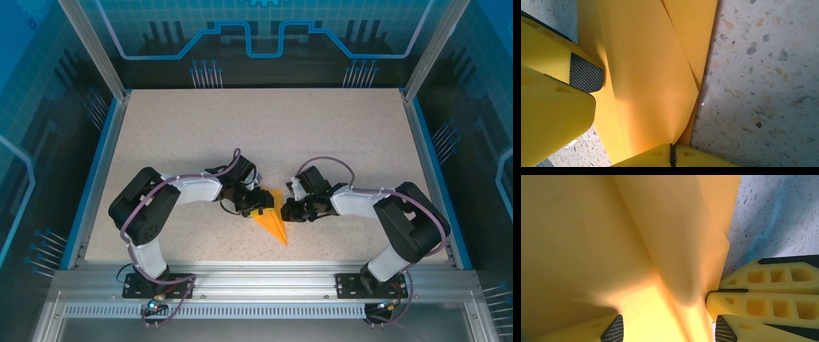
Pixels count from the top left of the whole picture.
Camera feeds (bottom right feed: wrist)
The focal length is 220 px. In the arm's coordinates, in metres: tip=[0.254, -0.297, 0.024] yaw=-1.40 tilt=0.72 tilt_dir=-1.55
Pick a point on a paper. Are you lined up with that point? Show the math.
Paper: at (571, 213)
Where the gripper would land if it went straight down: (650, 307)
Error right in the picture ≈ -0.023 m
Error up in the picture ≈ 0.055 m
Picture right, in the arm's axes = (cos(yaw), sin(yaw)) = (cos(-1.40), sin(-1.40)) = (0.170, -0.985)
Picture up, in the arm's axes = (-sin(yaw), cos(yaw)) = (0.985, 0.170)
Move = error right · picture right + error up · picture up = -0.023 · (0.170, -0.985) + 0.055 · (0.985, 0.170) = (0.050, 0.032) m
Target = tip + move = (0.254, -0.297) + (0.050, 0.032) = (0.304, -0.265) m
Distance to move = √(0.050² + 0.032²) = 0.059 m
Lined up (within 0.02 m)? 0.059 ≥ 0.02, so no
